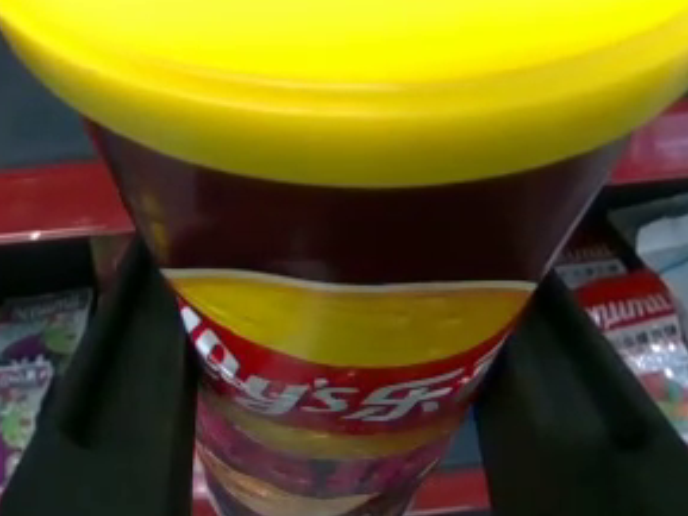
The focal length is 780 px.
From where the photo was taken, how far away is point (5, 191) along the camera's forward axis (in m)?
0.386

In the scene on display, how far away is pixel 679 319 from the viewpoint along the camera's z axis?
2.576ft

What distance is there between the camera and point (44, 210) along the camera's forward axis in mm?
389

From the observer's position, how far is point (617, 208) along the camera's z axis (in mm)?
902
